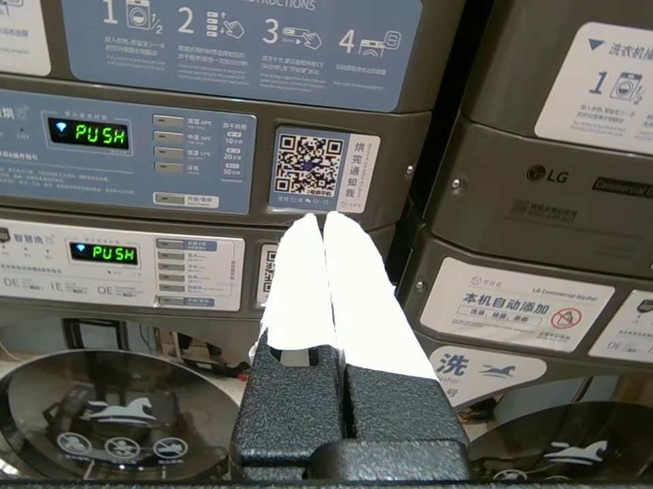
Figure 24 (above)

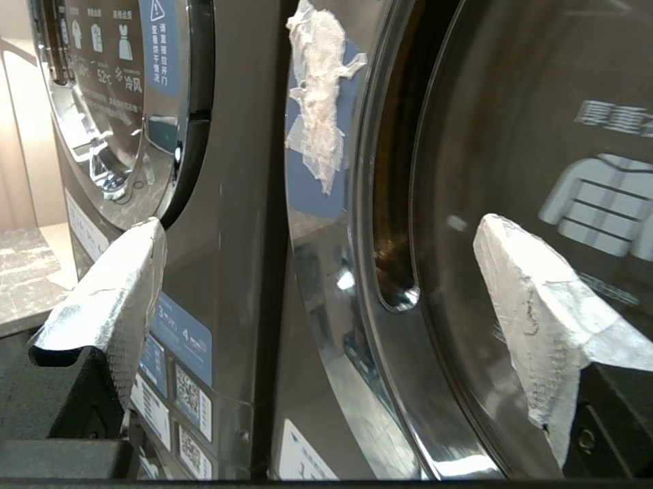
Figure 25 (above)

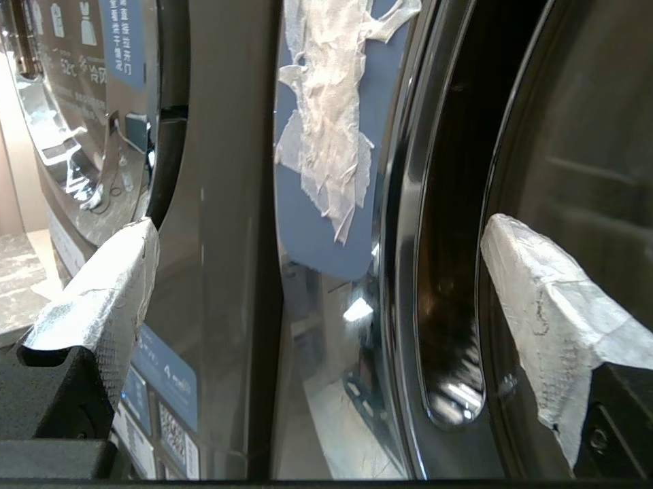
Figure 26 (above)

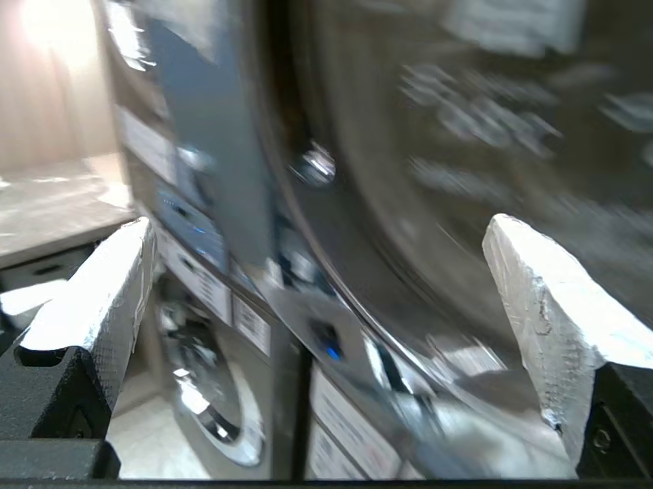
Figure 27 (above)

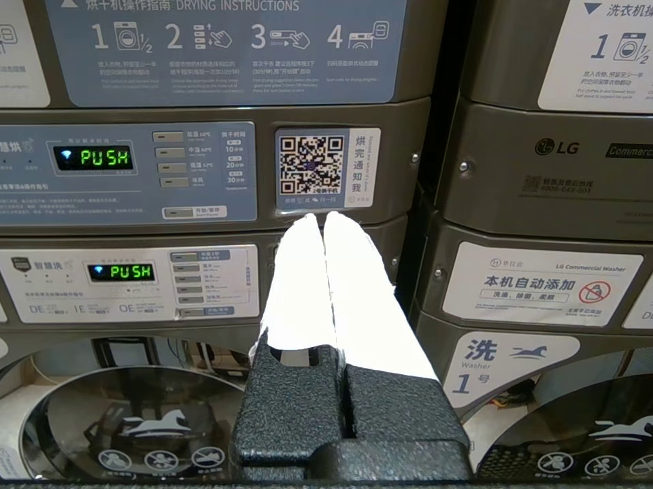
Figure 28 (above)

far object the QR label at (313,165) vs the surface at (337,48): the QR label at (313,165)
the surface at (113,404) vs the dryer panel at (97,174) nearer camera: the dryer panel at (97,174)
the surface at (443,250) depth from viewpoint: 523 millimeters
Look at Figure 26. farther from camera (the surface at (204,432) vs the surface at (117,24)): the surface at (204,432)
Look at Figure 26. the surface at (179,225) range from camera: 346 millimeters
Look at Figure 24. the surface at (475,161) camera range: 454 millimeters
